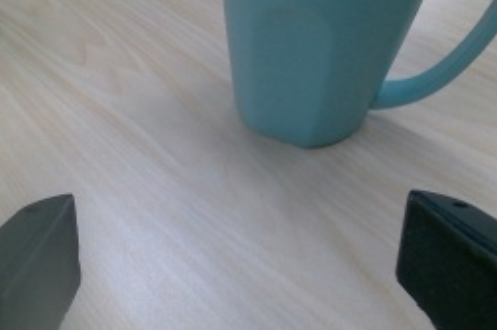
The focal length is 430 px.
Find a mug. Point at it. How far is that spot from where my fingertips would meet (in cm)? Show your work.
Where the fingertips would meet: pixel (235, 215), depth ≈ 11.2 cm
Mug: pixel (323, 8), depth ≈ 15.5 cm
Forward = object depth - fingertip depth = 15.5 - 11.2 = 4.3 cm
Right of the fingertips ≈ 3.6 cm
Down from the fingertips ≈ -7.3 cm
Straight-line distance = √(forward² + right² + down²) = √(4.3² + 3.6² + (-7.3)²) = 9.2 cm
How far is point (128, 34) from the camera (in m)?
0.297
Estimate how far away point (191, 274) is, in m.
0.181
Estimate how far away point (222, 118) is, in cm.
23.8
